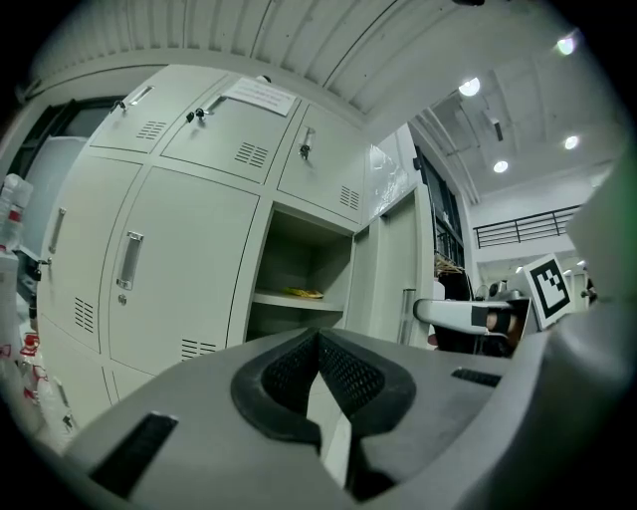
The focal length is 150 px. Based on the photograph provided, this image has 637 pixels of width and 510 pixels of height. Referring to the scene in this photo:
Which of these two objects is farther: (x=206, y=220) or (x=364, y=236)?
(x=364, y=236)

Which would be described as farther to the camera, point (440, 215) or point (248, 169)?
point (440, 215)

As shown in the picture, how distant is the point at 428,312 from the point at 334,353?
0.123 metres

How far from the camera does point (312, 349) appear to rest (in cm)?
9.5

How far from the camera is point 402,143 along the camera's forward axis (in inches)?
68.03

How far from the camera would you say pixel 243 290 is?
0.269 meters

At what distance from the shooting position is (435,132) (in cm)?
253.2

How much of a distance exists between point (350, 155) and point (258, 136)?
305 millimetres

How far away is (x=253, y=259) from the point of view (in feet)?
0.932

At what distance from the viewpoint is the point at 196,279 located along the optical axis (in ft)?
0.755

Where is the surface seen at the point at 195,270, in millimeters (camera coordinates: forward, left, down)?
(231, 227, 29)

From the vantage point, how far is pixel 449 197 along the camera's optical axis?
340.9 cm

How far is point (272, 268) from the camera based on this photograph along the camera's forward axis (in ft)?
2.241

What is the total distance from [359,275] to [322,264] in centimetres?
27.5

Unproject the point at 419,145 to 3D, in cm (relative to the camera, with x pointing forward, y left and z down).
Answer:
(282.1, -249.2, -269.0)

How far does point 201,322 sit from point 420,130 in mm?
4602

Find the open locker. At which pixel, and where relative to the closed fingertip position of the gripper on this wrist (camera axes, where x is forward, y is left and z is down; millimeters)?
(305, 268), offset (648, 77, 18)
